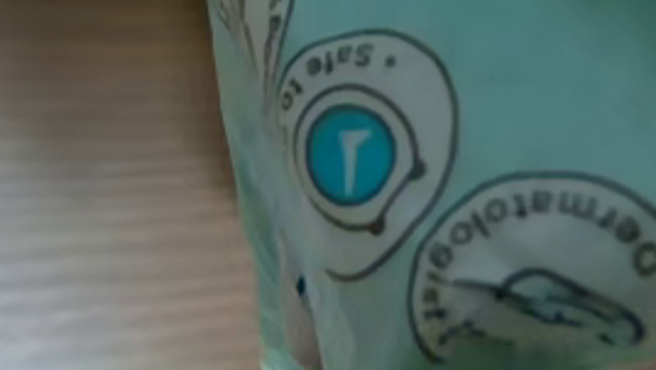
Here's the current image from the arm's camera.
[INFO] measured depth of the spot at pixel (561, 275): 7.3 centimeters
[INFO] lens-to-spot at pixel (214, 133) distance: 17.1 centimeters
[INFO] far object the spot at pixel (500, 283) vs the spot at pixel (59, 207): The spot at pixel (59, 207)
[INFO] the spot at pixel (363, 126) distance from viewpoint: 7.9 centimeters
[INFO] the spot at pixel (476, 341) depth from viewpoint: 7.3 centimeters
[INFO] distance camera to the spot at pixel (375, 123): 7.9 centimeters
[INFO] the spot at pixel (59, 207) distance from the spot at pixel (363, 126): 10.1 centimeters
